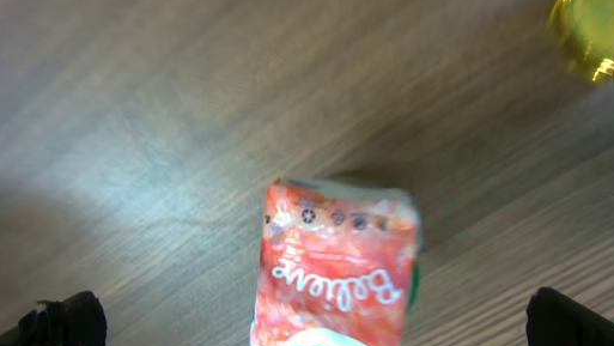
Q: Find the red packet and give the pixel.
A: [330, 281]
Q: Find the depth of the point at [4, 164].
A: 28.0 cm
